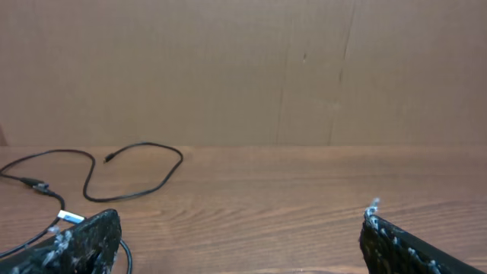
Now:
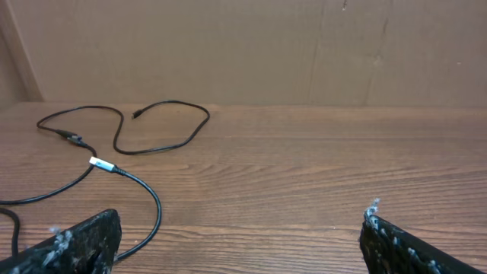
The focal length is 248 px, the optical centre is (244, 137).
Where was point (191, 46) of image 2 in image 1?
[165, 92]
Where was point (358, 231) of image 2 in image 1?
[323, 272]
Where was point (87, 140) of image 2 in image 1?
[54, 188]
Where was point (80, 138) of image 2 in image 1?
[47, 186]
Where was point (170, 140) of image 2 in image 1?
[143, 185]
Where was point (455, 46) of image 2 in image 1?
[400, 92]
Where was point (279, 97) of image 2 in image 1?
[250, 138]
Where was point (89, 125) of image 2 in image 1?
[57, 170]
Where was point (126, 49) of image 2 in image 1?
[101, 94]
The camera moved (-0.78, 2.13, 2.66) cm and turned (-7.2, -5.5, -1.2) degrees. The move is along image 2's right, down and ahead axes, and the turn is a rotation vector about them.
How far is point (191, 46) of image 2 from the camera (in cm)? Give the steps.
Same point in image 1: (165, 92)
Lens distortion: small
With the camera's turn undone = (165, 92) rotated by (7.2, 5.5, 1.2) degrees = (190, 59)
Disparity in y = 59 − 46 = 13 px
Pixels from centre = 59 − 137 = -78 px
Depth = (focal length × move down − pixels from centre × move ahead) / disparity = (248 × 2.13 − (-78) × 2.66) / 13 = (528.24 − (-207.48)) / 13 = 735.72 / 13 = 56.6 cm
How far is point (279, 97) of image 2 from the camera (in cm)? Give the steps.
Same point in image 1: (250, 138)
Lens distortion: small
With the camera's turn undone = (250, 138) rotated by (7.2, 5.5, 1.2) degrees = (274, 107)
Disparity in y = 107 − 97 = 10 px
Pixels from centre = 107 − 137 = -30 px
Depth = (focal length × move down − pixels from centre × move ahead) / disparity = (248 × 2.13 − (-30) × 2.66) / 10 = (528.24 − (-79.8)) / 10 = 608.04 / 10 = 60.8 cm
